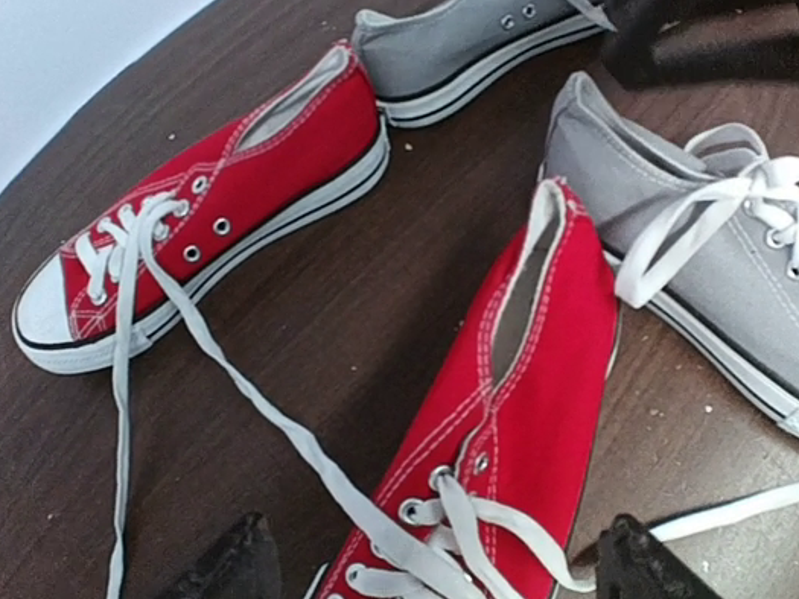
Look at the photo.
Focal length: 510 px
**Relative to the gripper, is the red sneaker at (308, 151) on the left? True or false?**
True.

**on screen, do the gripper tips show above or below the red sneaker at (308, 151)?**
Below.

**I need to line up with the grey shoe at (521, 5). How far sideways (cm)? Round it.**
5 to the right

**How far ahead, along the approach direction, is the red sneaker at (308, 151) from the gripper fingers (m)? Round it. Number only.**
0.18

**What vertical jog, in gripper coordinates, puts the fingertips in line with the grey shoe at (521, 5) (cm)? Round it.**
12 up

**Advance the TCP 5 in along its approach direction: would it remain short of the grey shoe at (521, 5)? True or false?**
True.

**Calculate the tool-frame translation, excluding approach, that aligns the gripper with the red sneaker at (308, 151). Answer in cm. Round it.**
6 to the left, then 5 up

